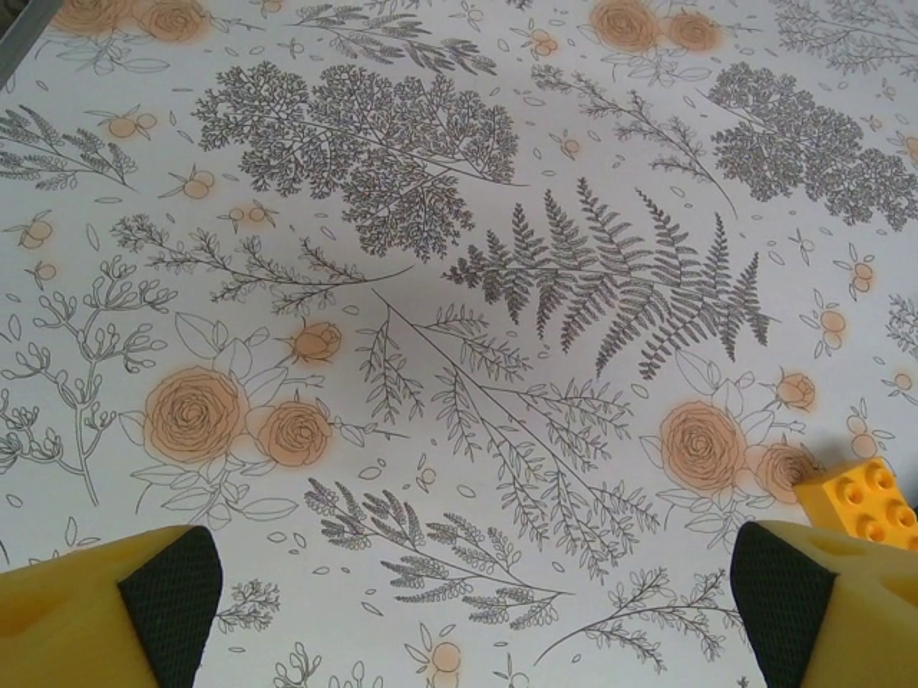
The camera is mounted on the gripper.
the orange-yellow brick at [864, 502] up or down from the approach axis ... down
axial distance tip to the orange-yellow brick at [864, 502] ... 4 in
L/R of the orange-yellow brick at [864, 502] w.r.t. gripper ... right
